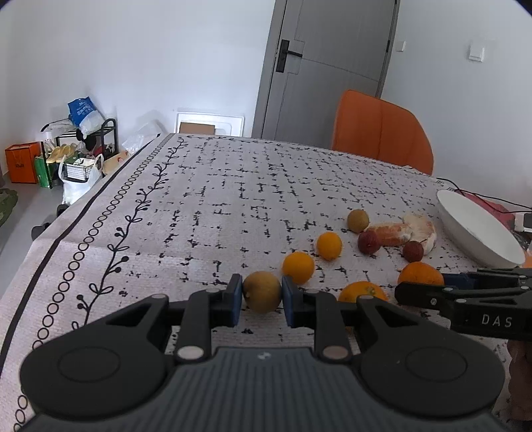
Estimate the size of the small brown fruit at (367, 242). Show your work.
True size: about 2.4 cm
Edge pixels: (364, 231), (372, 254)
Apparent size = sqrt((372 - 364)^2 + (254 - 231)^2) = 24 px
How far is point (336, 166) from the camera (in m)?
0.42
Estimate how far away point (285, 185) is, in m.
0.32
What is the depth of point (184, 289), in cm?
16.3
